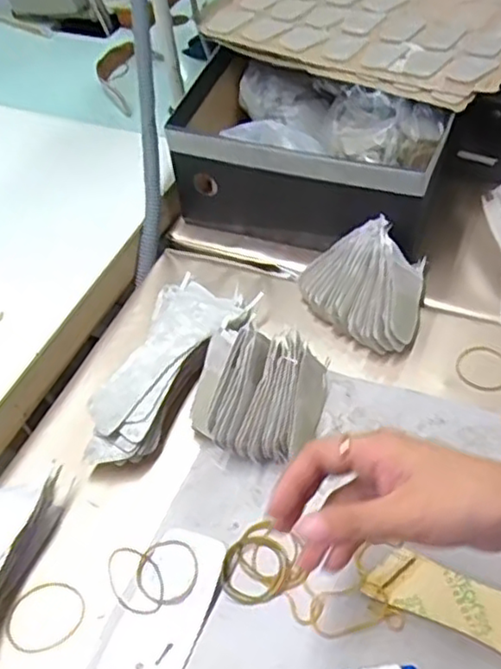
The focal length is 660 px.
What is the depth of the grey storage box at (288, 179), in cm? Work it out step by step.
Opposite edges: (165, 125), (429, 197)
Actual size ≈ 27.8 cm
Apparent size = sqrt((429 - 165)^2 + (197 - 125)^2) = 274 px
Distance from the camera = focal length * actual size / apparent size = 660 * 27.8 / 274 = 67.0 cm
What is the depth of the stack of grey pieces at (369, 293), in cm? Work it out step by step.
Opposite edges: (324, 251), (411, 343)
Actual size ≈ 11.3 cm
Apparent size = sqrt((411 - 324)^2 + (343 - 251)^2) = 127 px
Distance from the camera = focal length * actual size / apparent size = 660 * 11.3 / 127 = 58.7 cm
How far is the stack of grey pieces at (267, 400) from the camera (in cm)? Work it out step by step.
Opposite edges: (289, 331), (253, 461)
Actual size ≈ 10.6 cm
Apparent size = sqrt((289 - 253)^2 + (461 - 331)^2) = 135 px
Distance from the camera = focal length * actual size / apparent size = 660 * 10.6 / 135 = 51.8 cm
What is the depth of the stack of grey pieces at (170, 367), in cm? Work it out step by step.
Opposite edges: (212, 293), (92, 466)
Actual size ≈ 17.5 cm
Apparent size = sqrt((212 - 92)^2 + (466 - 293)^2) = 211 px
Distance from the camera = focal length * actual size / apparent size = 660 * 17.5 / 211 = 54.7 cm
